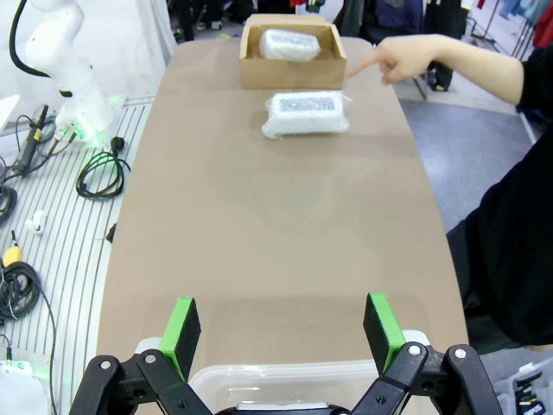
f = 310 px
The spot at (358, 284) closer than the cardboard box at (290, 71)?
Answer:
Yes
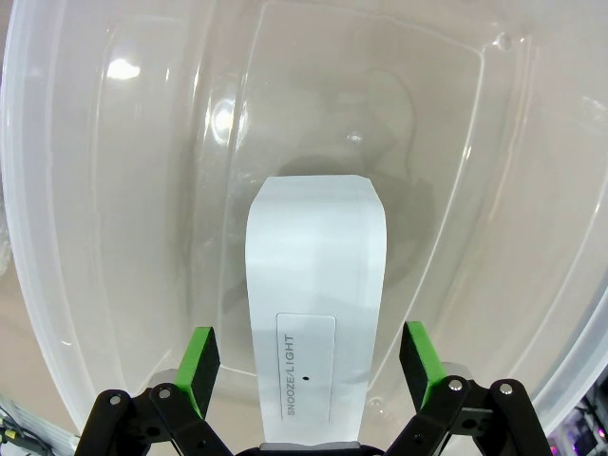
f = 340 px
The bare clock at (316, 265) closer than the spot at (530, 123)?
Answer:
Yes
